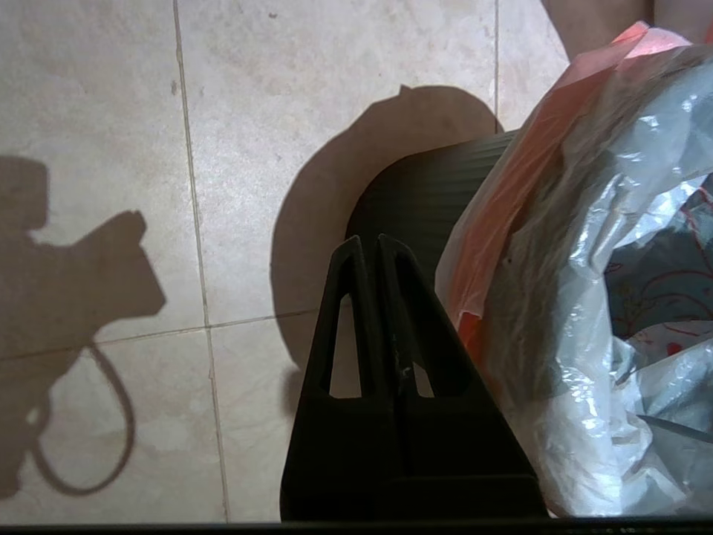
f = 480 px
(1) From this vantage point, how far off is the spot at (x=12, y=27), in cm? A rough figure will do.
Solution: Estimated at 31 centimetres.
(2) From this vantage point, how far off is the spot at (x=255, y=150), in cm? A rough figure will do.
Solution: Estimated at 40 centimetres.
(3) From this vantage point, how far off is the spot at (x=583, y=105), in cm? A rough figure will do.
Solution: Estimated at 22 centimetres.
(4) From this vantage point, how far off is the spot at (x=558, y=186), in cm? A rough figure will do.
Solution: Estimated at 20 centimetres.
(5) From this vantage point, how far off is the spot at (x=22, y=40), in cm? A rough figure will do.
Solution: Estimated at 31 centimetres.
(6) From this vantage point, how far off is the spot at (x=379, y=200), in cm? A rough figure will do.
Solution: Estimated at 40 centimetres.
